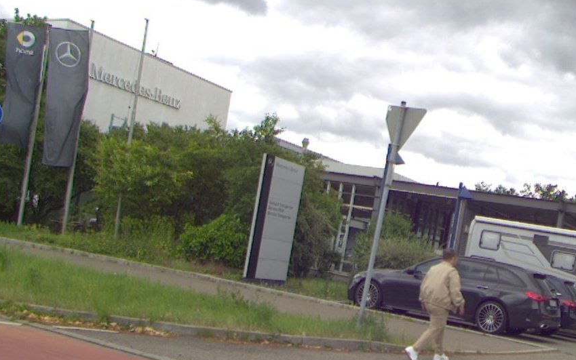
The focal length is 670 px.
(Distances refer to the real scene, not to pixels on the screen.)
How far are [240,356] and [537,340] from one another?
8.05 meters

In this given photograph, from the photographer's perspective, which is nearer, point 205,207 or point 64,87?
point 205,207

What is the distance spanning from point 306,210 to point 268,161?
385 centimetres

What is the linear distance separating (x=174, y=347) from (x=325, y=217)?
13.2 metres

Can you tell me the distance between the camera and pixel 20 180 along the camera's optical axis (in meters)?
29.6

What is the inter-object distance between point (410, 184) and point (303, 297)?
1332 cm

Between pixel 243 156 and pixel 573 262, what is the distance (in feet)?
31.3

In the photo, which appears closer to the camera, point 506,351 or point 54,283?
point 506,351

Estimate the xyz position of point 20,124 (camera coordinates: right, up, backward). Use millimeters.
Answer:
(-9068, 1746, -25492)

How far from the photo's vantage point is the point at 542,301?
12303 mm

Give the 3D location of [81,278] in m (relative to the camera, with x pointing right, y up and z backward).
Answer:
(-3.67, -1.75, -12.82)

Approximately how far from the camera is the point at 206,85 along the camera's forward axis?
51.8 metres

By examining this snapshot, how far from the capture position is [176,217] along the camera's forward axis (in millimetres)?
22075

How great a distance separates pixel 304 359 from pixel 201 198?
14.2 metres

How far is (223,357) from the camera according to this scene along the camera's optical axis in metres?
8.14

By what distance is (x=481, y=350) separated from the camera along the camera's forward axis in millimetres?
10490

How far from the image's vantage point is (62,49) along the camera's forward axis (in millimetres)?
24442

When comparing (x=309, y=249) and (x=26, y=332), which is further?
(x=309, y=249)

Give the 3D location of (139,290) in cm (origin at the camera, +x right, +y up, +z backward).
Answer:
(-258, -190, -1232)

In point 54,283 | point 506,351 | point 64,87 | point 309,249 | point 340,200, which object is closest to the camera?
point 506,351

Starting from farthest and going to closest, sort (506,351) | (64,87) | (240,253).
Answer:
(64,87), (240,253), (506,351)

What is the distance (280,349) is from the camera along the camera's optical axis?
8926mm

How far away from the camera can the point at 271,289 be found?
16.5 m
